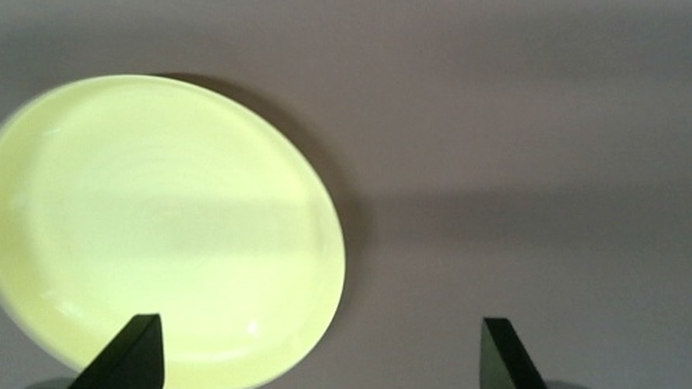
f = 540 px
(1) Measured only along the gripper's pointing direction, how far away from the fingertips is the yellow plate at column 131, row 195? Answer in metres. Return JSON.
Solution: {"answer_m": 0.114}
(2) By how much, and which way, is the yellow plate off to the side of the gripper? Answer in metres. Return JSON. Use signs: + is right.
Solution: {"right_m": -0.106}
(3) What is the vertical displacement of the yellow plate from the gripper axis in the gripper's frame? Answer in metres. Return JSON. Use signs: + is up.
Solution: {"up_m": 0.015}
